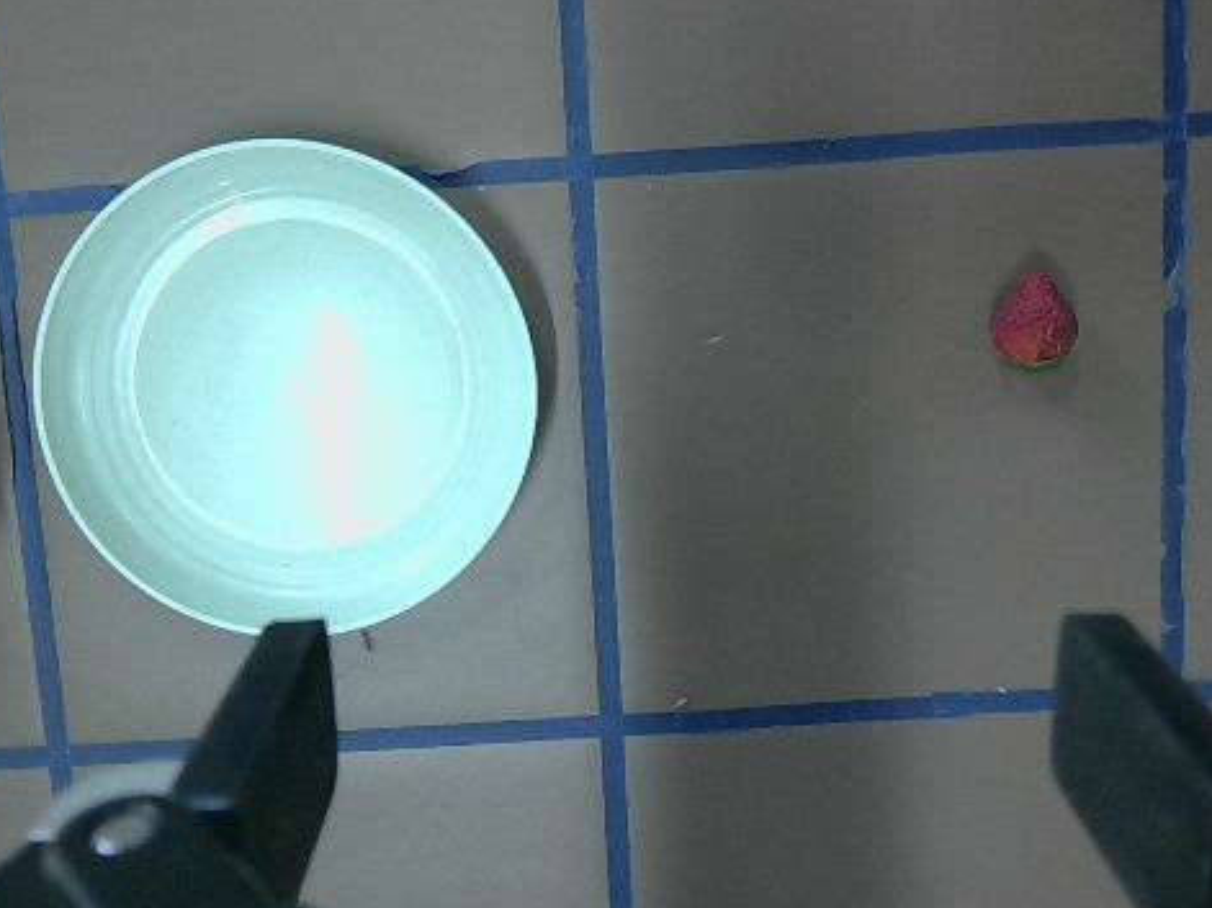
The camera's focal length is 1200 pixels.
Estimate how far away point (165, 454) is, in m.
0.49
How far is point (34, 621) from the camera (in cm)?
50.8
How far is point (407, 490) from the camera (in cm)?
49.3
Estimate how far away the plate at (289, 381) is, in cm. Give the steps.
True size ≈ 19.5 cm
Opposite edges: (34, 385), (533, 385)
Size in pixels = 533 − 34 = 499 px
Distance = focal length × true size ÷ size in pixels = 1200 × 19.5 ÷ 499 = 46.9 cm
